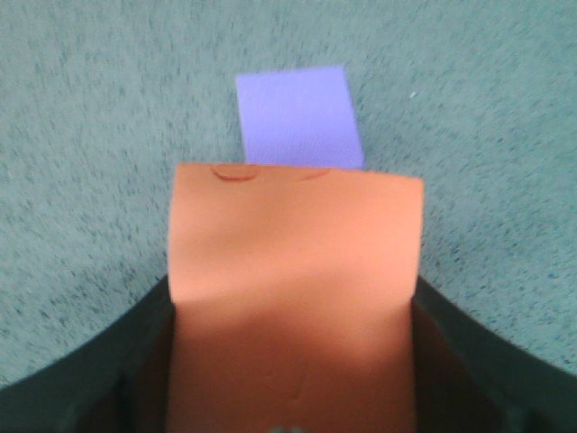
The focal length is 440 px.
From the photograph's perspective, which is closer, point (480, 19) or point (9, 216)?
point (9, 216)

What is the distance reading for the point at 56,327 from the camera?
0.827 feet

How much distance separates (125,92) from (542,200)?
0.285 meters

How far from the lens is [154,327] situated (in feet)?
0.284

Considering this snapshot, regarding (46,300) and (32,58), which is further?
(32,58)

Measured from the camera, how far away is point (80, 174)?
10.97 inches

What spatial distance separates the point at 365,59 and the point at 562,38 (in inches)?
5.96

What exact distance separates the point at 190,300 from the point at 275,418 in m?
0.030

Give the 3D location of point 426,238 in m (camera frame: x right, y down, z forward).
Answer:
(0.087, 0.027, 0.281)

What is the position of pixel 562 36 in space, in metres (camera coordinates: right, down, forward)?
(0.204, -0.119, 0.332)

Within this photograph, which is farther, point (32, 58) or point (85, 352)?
point (32, 58)

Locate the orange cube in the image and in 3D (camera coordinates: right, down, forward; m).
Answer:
(297, 299), at (0.002, 0.022, 0.096)

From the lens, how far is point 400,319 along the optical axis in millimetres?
99

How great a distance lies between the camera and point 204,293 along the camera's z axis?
95mm

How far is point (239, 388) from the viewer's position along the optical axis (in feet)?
0.307

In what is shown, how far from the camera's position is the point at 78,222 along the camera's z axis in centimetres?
27.0

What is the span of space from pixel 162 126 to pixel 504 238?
0.232 metres

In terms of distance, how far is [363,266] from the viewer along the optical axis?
3.88 inches
